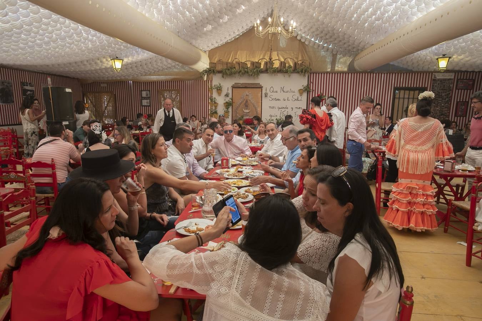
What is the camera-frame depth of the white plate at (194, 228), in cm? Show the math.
Edge pixels: (175, 230), (213, 222)
True span across the line of sight ≈ 29.5 cm
Span in pixels = √((213 − 175)² + (230 − 222)²) = 39 px
Focal length ≈ 310 px
Distance = focal length × true span ÷ span in pixels = 310 × 29.5 ÷ 39 = 234.5 cm
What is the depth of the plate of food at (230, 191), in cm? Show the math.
Edge pixels: (218, 193), (237, 188)
True span across the line of sight ≈ 21.4 cm
Span in pixels = √((237 − 218)² + (193 − 188)²) = 20 px
Distance = focal length × true span ÷ span in pixels = 310 × 21.4 ÷ 20 = 331.7 cm
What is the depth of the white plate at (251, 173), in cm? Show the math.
Edge pixels: (242, 173), (263, 172)
True span across the line of sight ≈ 28.9 cm
Span in pixels = √((263 − 242)² + (173 − 172)²) = 21 px
Distance = focal length × true span ÷ span in pixels = 310 × 28.9 ÷ 21 = 426.6 cm
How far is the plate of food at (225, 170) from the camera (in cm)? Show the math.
Edge pixels: (215, 171), (235, 170)
True span across the line of sight ≈ 29.1 cm
Span in pixels = √((235 − 215)² + (171 − 170)²) = 20 px
Distance = focal length × true span ÷ span in pixels = 310 × 29.1 ÷ 20 = 451.1 cm
